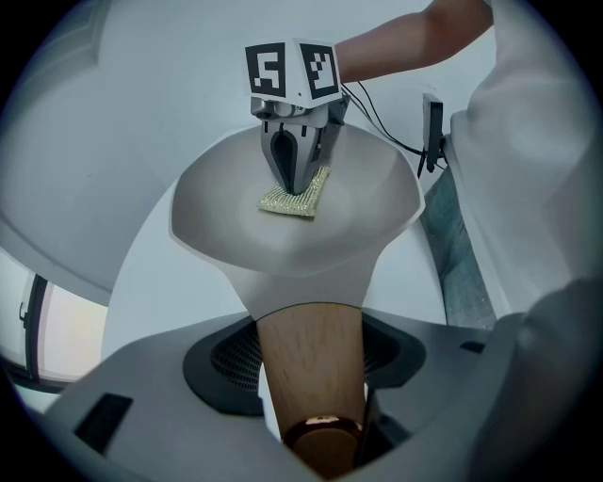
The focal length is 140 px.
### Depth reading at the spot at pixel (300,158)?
17.6 cm.

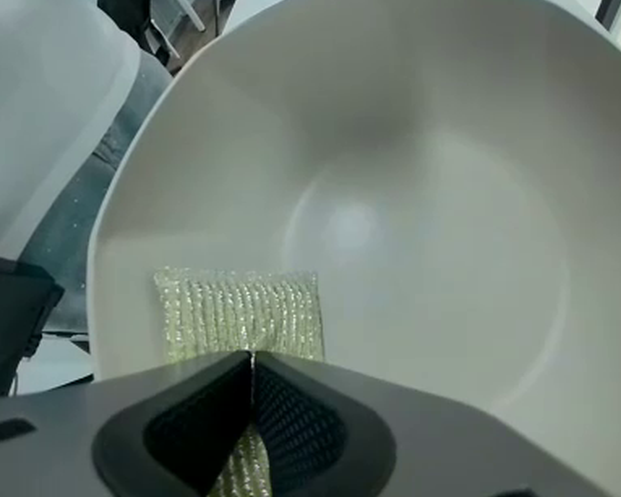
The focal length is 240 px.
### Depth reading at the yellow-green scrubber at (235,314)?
12.2 cm.

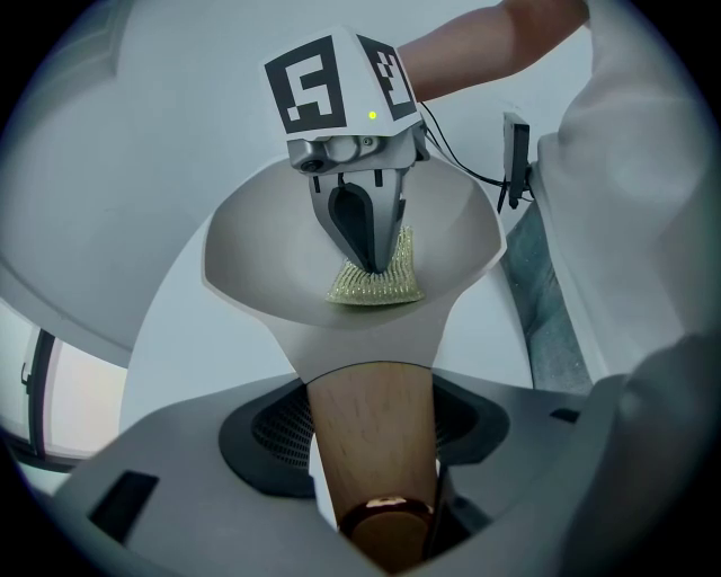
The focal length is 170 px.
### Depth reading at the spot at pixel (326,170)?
13.2 cm.

